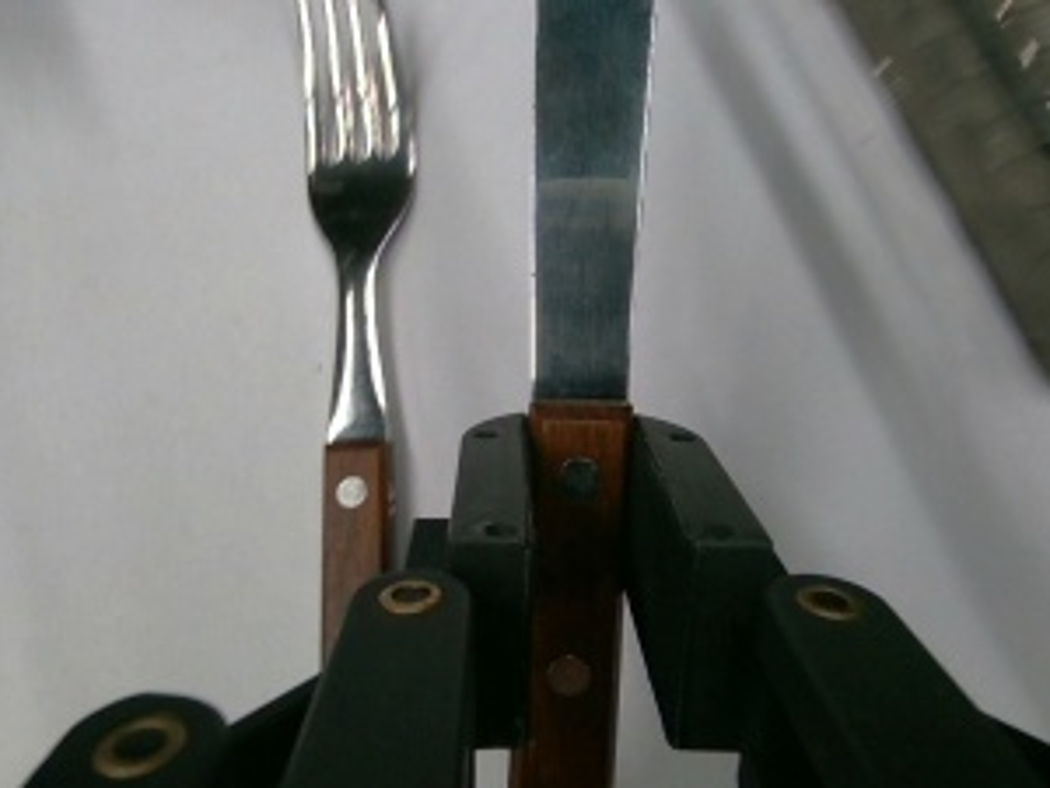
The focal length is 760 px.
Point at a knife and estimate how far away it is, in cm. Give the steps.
Pixel: (579, 579)
Opposite edges: (530, 418), (631, 422)
Apparent size = √((631 - 530)² + (422 - 418)²) = 101 px
True size ≈ 1.2 cm
Depth = focal length × true size / apparent size = 760 × 1.2 / 101 = 9.0 cm
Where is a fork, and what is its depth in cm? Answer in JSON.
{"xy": [358, 117], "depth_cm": 17.2}
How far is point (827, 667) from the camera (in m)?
0.059
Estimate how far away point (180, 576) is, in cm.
15.4
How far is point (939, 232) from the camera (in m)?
0.153
